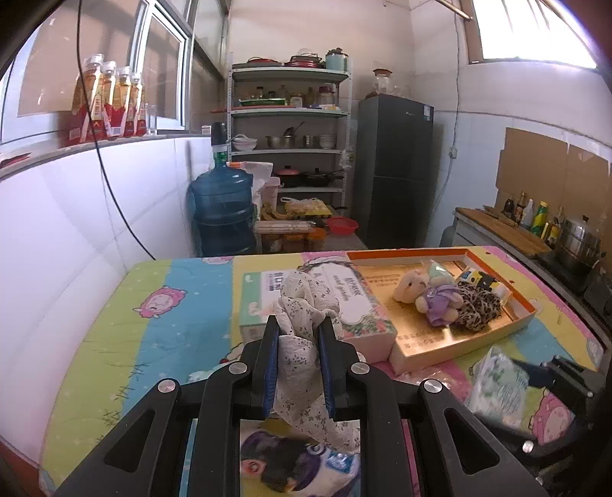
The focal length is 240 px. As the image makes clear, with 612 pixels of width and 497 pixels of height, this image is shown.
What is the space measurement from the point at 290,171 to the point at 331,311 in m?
2.088

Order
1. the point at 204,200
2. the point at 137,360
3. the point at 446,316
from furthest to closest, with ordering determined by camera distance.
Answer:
the point at 204,200 → the point at 446,316 → the point at 137,360

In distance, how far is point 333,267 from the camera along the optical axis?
1.007 ft

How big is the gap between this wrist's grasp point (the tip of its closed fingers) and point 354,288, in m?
0.147

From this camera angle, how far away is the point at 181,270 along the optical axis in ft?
1.316

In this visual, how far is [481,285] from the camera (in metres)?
0.316

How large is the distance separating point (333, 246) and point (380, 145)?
1134 millimetres

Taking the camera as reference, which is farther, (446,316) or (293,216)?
(293,216)

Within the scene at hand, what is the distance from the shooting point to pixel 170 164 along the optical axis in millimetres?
663

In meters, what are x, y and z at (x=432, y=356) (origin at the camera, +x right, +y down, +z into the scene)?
(0.141, 0.103, 0.213)

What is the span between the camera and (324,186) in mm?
2032

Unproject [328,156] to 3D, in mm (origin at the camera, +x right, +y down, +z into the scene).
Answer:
(258, -1029, 2139)

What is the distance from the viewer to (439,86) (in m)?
1.502

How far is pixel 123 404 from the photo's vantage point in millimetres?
164

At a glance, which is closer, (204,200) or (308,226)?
(204,200)

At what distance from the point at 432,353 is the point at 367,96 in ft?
7.145

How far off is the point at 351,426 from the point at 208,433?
73 millimetres

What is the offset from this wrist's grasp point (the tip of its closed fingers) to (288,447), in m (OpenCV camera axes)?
(-0.010, 0.106, 0.008)

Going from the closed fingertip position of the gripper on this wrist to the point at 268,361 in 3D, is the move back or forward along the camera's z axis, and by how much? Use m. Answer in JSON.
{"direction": "back", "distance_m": 0.047}

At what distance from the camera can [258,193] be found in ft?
4.309

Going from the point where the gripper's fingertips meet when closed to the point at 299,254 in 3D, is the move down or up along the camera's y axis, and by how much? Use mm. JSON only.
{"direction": "up", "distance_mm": 50}

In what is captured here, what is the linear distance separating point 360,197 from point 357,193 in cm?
8.5

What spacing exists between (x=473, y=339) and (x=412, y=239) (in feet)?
7.093

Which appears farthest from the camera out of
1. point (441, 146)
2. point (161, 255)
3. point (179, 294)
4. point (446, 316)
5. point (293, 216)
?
point (441, 146)

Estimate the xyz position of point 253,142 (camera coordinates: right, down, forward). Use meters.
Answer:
(-0.404, -0.990, 1.744)

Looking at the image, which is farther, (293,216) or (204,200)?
(293,216)

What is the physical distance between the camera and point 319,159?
2.146 m
